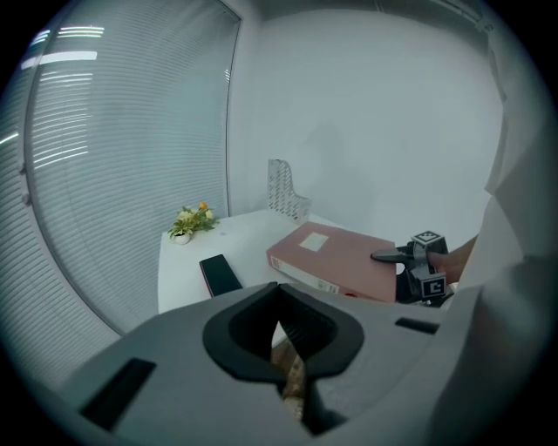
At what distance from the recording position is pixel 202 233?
1.691 feet

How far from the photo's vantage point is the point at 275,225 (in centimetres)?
64.3

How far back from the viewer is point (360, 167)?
794mm

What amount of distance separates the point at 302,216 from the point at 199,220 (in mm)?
482

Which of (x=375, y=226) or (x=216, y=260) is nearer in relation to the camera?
(x=216, y=260)

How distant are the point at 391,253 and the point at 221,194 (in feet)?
3.385

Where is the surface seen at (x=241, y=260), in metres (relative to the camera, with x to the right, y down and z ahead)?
(-0.118, 0.125, 0.398)

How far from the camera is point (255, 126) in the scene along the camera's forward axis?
999mm

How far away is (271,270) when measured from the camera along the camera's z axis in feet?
1.225

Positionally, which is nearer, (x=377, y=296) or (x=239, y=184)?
(x=377, y=296)

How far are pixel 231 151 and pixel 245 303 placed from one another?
1.066m

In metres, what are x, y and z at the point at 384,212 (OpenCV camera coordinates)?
(0.772, -0.068, 0.812)

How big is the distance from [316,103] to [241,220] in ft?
3.215

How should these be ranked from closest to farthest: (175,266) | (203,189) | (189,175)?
(175,266) → (189,175) → (203,189)

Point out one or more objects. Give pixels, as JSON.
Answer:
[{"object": "folder", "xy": [340, 256]}]

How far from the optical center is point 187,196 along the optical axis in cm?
69.9

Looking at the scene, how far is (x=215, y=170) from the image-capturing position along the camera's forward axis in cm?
83.9

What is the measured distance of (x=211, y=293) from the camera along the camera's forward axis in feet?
0.871
